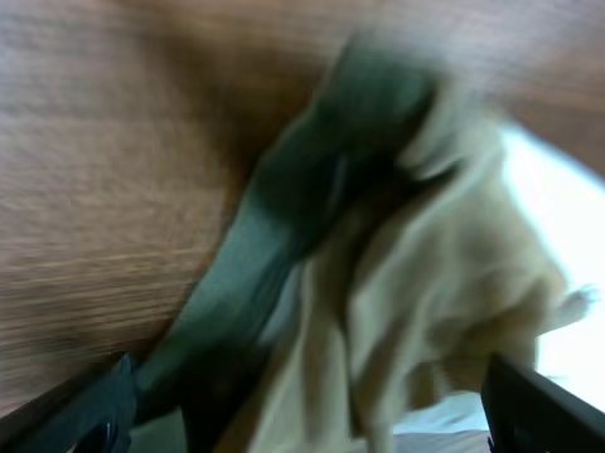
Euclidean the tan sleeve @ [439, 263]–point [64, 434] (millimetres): 106
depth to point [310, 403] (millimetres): 126
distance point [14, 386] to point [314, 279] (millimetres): 77
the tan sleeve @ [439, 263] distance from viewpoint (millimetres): 130
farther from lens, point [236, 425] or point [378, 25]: point [236, 425]
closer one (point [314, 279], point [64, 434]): point [64, 434]
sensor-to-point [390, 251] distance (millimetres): 120
